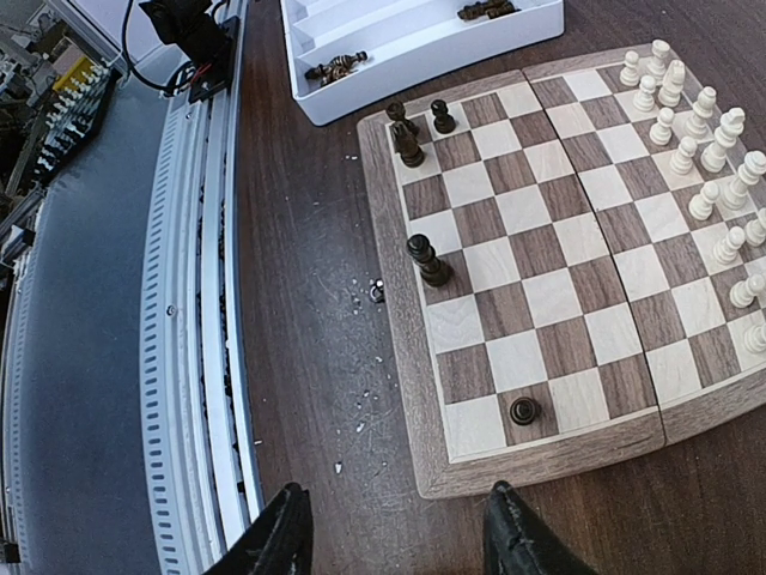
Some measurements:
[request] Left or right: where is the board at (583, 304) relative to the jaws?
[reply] right
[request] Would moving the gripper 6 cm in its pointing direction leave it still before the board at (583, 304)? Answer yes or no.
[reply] yes
